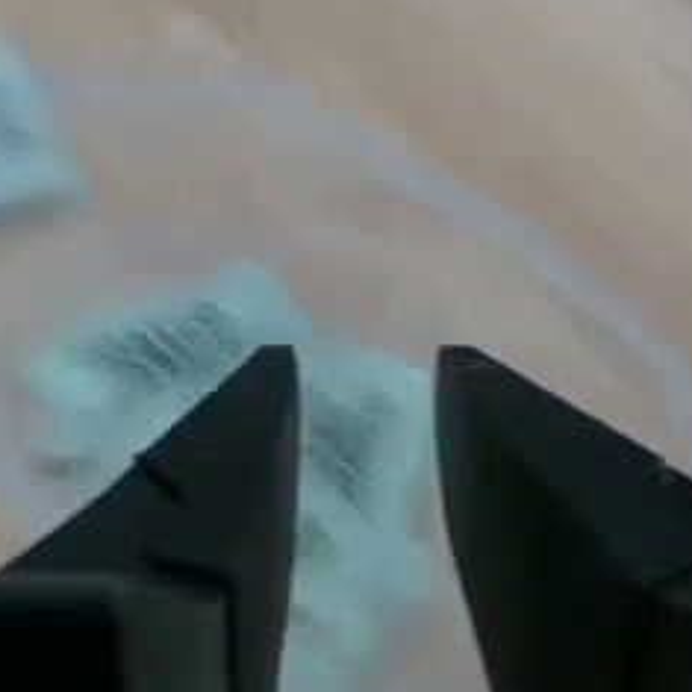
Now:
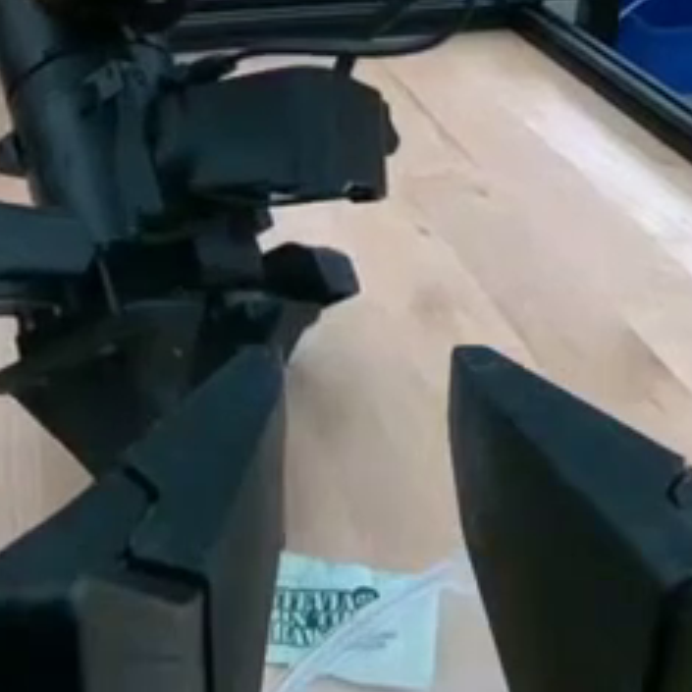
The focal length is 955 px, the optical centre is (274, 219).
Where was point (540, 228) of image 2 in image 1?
out of view
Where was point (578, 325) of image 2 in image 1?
out of view
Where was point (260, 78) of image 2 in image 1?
moved
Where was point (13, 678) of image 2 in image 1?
on the gripper
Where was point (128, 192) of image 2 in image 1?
out of view
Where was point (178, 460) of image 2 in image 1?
on the gripper
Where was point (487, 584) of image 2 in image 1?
on the gripper
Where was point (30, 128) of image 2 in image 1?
out of view
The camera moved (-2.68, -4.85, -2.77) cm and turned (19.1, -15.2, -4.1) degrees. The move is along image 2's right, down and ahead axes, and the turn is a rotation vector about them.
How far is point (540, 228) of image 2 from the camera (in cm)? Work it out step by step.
In image 1: out of view, so can't triangulate
Depth ≈ 46.3 cm
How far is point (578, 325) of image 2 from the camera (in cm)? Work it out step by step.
In image 1: out of view, so can't triangulate
Depth ≈ 39.4 cm
